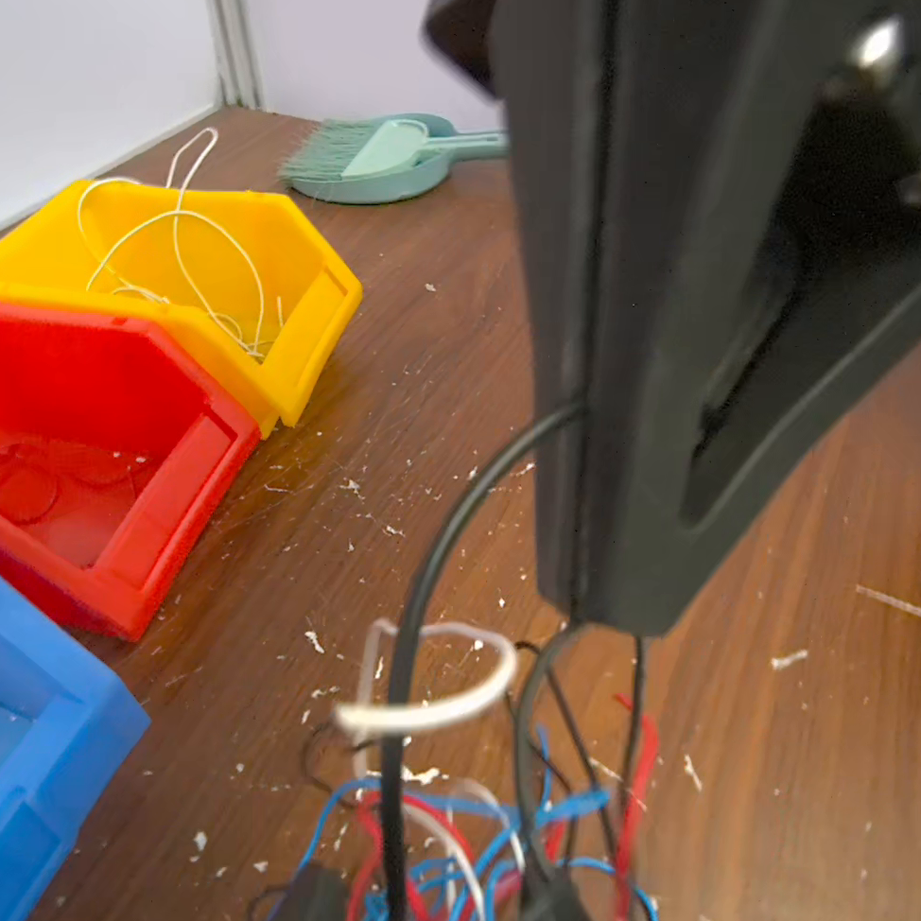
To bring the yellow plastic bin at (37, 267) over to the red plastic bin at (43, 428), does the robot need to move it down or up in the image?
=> down
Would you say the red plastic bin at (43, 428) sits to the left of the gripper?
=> Yes.
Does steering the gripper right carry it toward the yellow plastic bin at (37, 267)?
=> No.
